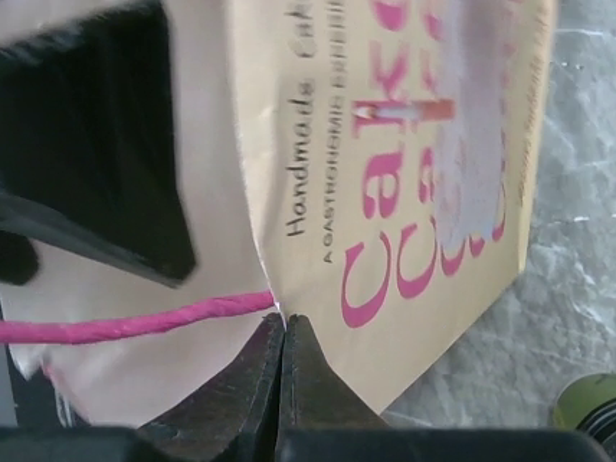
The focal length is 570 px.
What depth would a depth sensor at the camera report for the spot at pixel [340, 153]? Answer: Somewhere near 14.8 cm.
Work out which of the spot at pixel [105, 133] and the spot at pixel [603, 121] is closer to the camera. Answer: The closer one is the spot at pixel [105, 133].
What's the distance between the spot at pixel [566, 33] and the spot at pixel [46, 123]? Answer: My estimate is 36.8 cm.
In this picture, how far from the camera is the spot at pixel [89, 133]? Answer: Around 12.8 cm.
